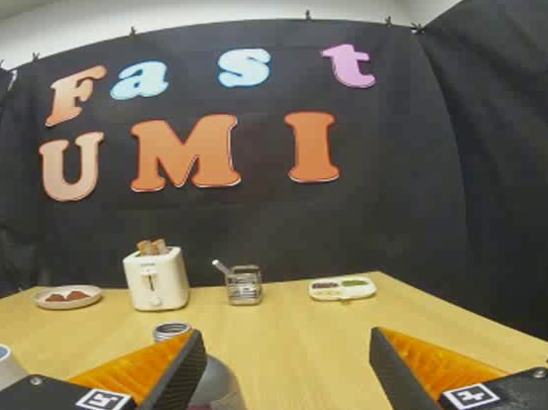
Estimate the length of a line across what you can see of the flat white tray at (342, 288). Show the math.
Physical size: about 17.1 cm
Edge pixels: (308, 289), (377, 289)
Size in pixels = 377 - 308 = 69 px
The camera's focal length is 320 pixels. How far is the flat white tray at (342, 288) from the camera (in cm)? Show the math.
Depth = focal length * physical size / size in pixels = 320 * 17.1 / 69 = 79.3 cm
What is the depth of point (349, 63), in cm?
101.3
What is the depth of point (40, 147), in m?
0.971
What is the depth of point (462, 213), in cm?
99.1
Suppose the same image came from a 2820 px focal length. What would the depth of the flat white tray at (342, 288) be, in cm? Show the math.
Depth = focal length * physical size / size in pixels = 2820 * 17.1 / 69 = 698.9 cm
